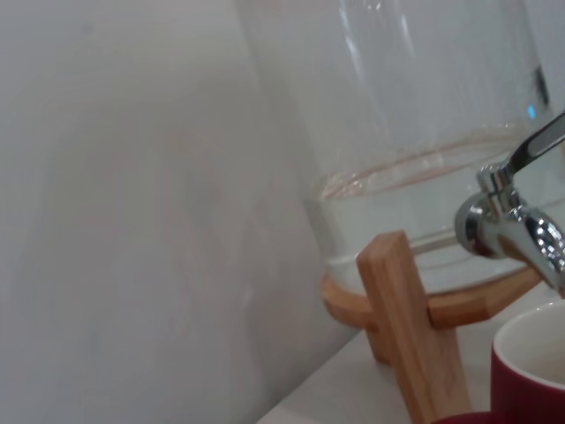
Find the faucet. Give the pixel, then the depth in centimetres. (x=511, y=221), 23 centimeters
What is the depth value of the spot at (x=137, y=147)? about 37 centimeters
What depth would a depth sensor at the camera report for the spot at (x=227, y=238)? about 41 centimeters
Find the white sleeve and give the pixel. white sleeve not visible
